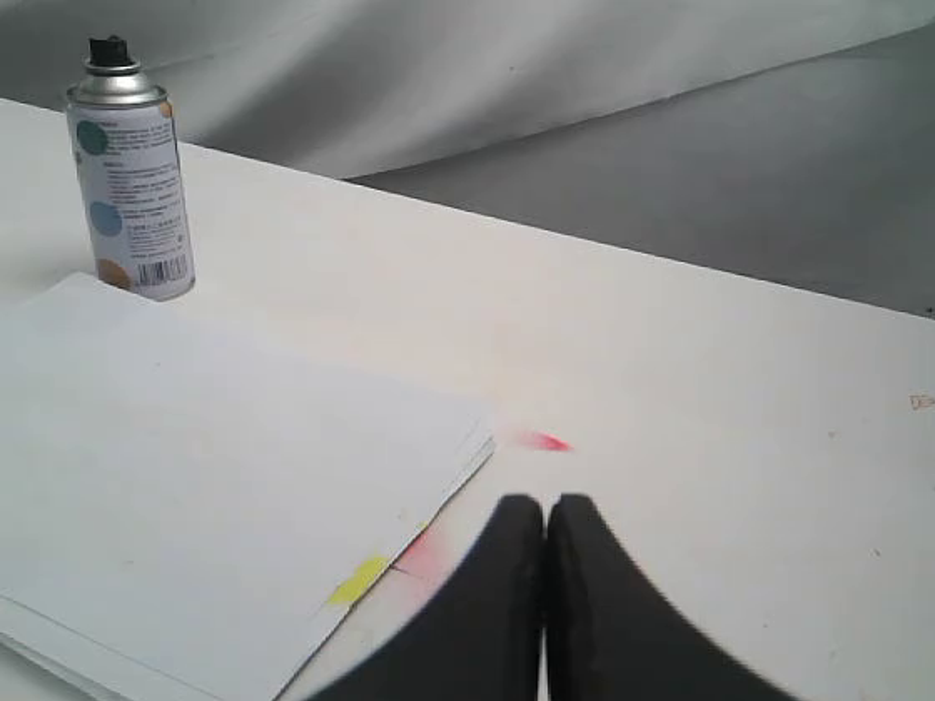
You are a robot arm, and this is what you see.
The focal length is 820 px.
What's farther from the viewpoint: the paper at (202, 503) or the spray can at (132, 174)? Looks like the spray can.
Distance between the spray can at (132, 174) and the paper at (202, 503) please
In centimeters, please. Somewhere around 27.2cm.
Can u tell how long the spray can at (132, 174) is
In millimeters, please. 171mm or so.
